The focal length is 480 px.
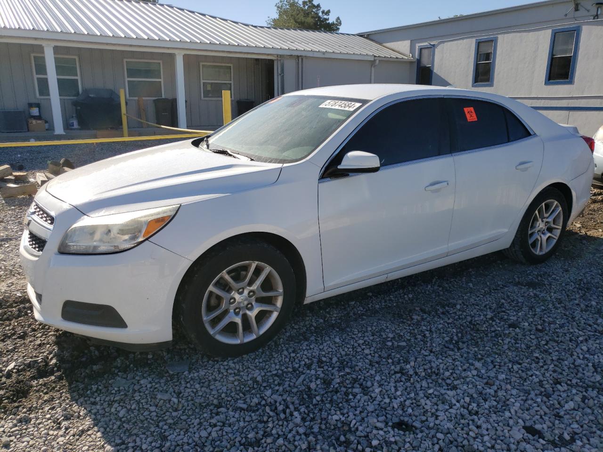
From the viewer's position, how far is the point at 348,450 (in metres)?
2.32

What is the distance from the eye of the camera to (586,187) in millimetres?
4820

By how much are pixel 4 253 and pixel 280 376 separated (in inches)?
136

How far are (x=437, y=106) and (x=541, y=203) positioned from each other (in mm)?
1482

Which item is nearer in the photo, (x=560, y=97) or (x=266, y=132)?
(x=266, y=132)

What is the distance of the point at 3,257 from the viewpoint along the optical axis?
467 cm

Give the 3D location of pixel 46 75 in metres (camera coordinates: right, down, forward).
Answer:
(-8.25, -4.87, 15.66)

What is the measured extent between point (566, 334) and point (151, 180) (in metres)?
3.00

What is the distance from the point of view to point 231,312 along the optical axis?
9.77 feet

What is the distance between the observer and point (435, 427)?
2477 mm

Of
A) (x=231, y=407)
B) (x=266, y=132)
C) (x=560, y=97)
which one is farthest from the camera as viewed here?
(x=560, y=97)

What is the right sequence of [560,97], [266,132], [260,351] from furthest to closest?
[560,97] → [266,132] → [260,351]

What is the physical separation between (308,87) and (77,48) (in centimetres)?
814

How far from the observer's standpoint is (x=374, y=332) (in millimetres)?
3412

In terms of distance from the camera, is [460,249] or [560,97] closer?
[460,249]

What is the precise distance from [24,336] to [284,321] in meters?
1.74

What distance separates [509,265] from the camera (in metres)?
4.66

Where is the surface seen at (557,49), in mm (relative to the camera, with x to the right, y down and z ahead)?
(7892, -5463, 14961)

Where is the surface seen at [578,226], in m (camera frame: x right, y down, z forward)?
(3.43, 0.01, 6.00)

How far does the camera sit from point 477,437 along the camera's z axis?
94.8 inches

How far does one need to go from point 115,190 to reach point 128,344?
35.6 inches

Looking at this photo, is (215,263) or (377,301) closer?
(215,263)

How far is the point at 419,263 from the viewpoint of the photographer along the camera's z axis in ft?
12.3
